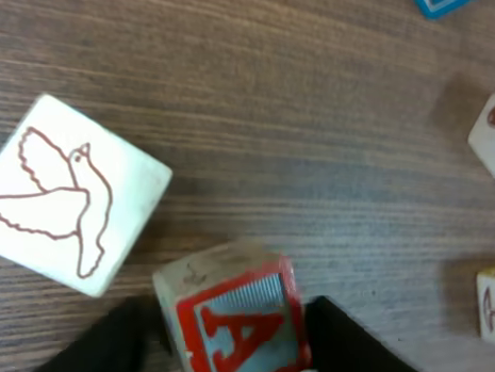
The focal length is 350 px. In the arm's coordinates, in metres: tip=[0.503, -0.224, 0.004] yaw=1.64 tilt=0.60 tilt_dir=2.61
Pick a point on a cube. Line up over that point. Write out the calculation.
Cube: pixel (238, 310)
Spot straight below the gripper: (224, 314)
Error right in the picture ≈ -0.005 m, ignoring height (the point only appears right of the landing spot because of the viewpoint)
Error up in the picture ≈ 0.007 m
Picture right, in the arm's axes = (cos(yaw), sin(yaw)) = (cos(1.64), sin(1.64)) = (-0.069, 0.998)
Picture up, in the arm's axes = (-sin(yaw), cos(yaw)) = (-0.998, -0.069)
Move = error right × picture right + error up × picture up = -0.005 × (-0.069, 0.998) + 0.007 × (-0.998, -0.069) = (-0.007, -0.005) m
Goal = tip + move = (0.503, -0.224) + (-0.007, -0.005) = (0.496, -0.229) m
Length of the move = √((-0.007)² + (-0.005)²) = 0.009 m
Lined up already (within 0.02 m)? 0.009 < 0.02, so yes
